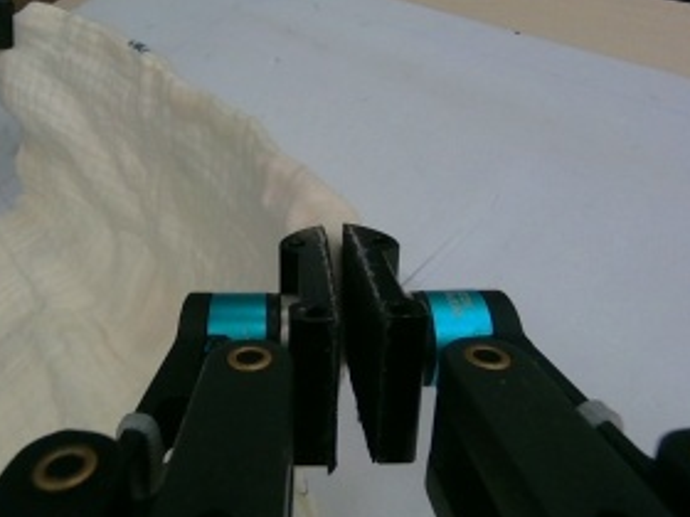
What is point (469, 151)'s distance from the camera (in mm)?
271

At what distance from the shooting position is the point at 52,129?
10.30 inches

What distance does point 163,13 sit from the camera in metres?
0.440

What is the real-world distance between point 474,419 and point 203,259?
176 millimetres

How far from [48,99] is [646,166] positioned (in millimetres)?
285

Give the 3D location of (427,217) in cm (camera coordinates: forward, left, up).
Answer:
(24.9, -3.6, 1.9)

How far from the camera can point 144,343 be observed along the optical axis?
0.232 metres

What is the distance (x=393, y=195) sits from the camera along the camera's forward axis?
261mm

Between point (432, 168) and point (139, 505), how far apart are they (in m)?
0.233

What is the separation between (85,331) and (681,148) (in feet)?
0.919

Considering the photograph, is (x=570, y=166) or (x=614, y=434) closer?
(x=614, y=434)

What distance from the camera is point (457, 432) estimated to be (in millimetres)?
69

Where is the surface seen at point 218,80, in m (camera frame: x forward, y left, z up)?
(0.356, 0.087, 0.122)

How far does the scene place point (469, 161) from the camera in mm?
267

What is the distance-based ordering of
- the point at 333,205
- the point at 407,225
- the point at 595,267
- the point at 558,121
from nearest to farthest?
the point at 333,205 < the point at 595,267 < the point at 407,225 < the point at 558,121

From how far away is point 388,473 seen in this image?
0.184 m

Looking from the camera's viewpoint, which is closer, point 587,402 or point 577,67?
point 587,402

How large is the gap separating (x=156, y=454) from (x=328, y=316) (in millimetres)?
31

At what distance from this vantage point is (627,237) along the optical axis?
0.742ft

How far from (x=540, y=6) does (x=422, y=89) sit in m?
0.099

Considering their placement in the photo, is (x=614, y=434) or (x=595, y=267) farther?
(x=595, y=267)

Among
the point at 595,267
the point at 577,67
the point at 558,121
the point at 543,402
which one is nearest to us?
the point at 543,402

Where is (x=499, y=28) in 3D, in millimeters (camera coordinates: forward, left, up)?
(329, -90, 137)
